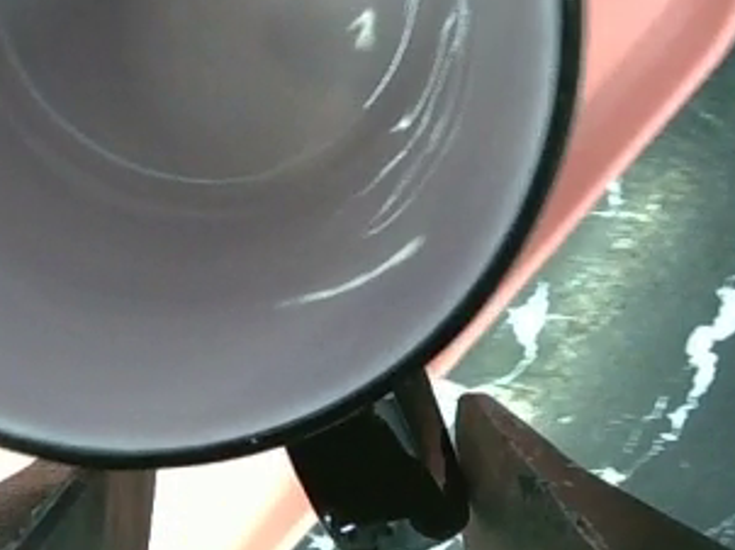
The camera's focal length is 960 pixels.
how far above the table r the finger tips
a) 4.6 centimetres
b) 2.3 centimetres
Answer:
a
